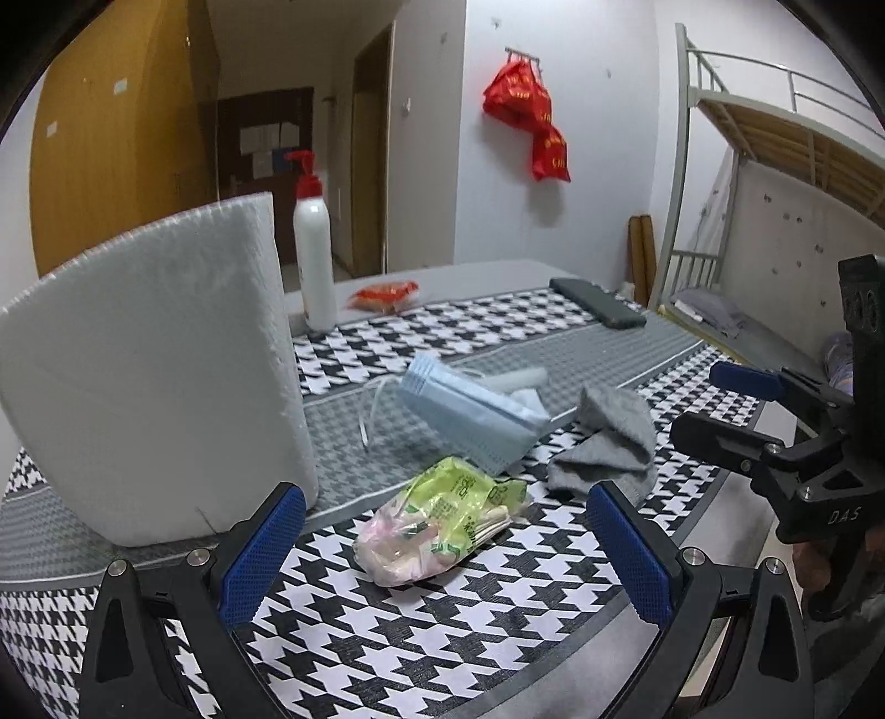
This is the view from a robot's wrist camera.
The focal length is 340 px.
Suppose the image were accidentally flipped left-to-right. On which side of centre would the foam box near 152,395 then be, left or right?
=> right
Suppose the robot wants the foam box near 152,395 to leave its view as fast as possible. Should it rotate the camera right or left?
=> right
